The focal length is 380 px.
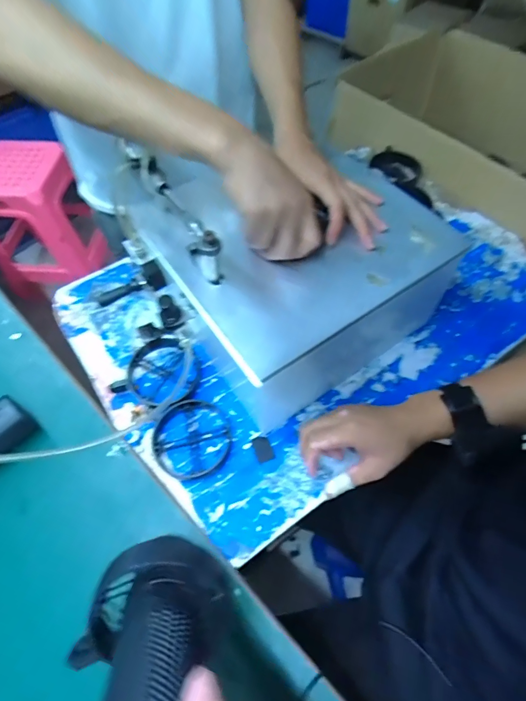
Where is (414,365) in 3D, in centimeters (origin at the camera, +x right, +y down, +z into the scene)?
(21.4, 2.1, 54.0)

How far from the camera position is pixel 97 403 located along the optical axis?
520 mm

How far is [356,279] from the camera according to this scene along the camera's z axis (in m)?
0.417

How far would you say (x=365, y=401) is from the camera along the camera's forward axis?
514 millimetres

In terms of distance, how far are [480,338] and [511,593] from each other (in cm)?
34.4

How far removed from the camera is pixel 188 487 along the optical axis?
0.462m

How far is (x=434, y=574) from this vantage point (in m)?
0.399

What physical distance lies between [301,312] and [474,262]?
1.327 feet

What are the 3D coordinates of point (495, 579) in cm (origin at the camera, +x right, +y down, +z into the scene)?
(20.7, 20.4, 33.8)

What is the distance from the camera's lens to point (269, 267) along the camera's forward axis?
1.397 feet

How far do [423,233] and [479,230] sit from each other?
302mm

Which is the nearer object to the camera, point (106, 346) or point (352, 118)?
point (106, 346)

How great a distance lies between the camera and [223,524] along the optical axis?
439 mm

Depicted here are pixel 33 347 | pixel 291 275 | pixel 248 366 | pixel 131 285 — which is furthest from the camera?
pixel 33 347

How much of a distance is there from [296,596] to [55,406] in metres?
0.866

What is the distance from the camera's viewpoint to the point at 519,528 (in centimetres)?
33.2

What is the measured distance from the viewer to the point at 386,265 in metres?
0.422

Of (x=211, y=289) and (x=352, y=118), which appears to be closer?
(x=211, y=289)

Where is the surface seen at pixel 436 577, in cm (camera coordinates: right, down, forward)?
(18.0, 23.6, 39.6)

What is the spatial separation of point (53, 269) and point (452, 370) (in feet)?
4.753

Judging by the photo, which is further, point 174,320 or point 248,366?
point 174,320

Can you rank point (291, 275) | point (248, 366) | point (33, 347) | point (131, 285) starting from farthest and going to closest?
point (33, 347) > point (131, 285) > point (291, 275) > point (248, 366)

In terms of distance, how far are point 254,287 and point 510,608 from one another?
36.5 centimetres
